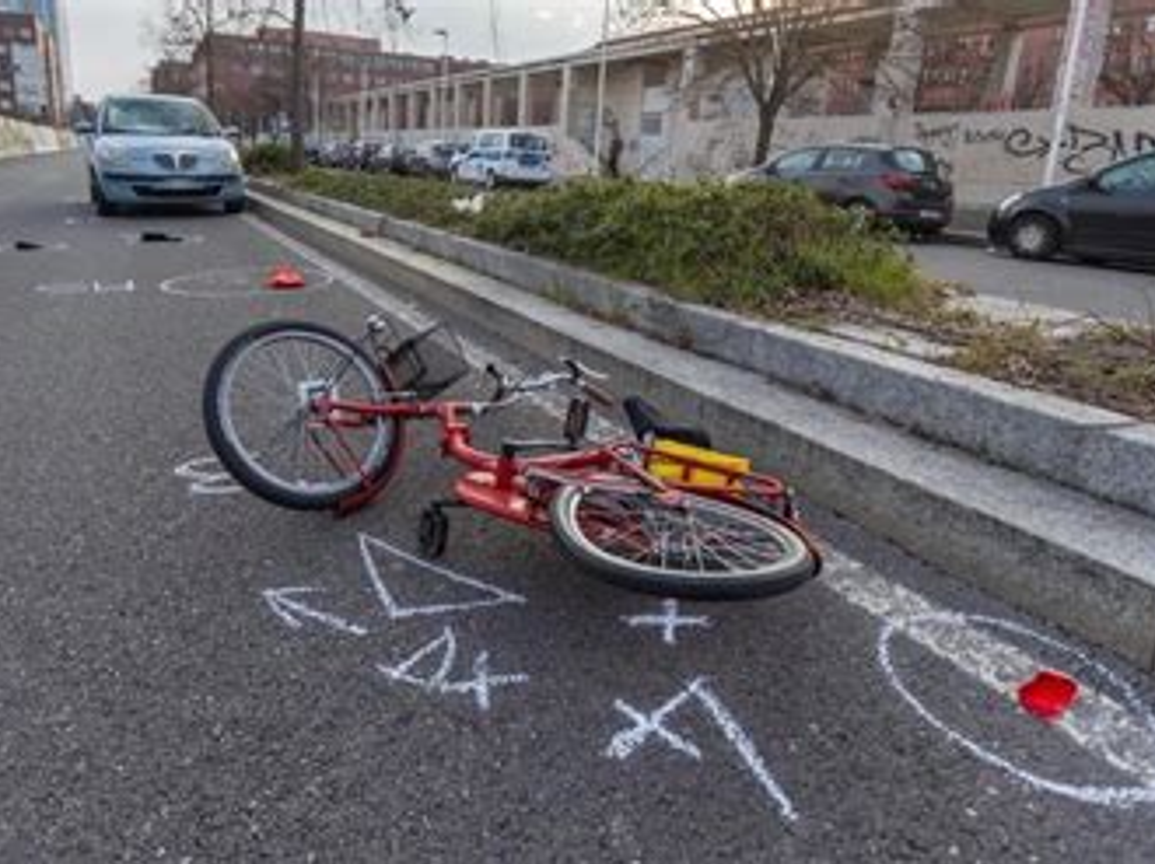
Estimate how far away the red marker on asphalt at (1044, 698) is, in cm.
226.5
